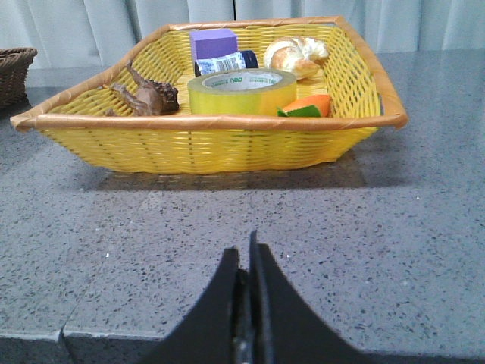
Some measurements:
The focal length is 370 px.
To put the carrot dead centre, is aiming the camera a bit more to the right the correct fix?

Yes

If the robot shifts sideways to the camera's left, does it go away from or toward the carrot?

Away from

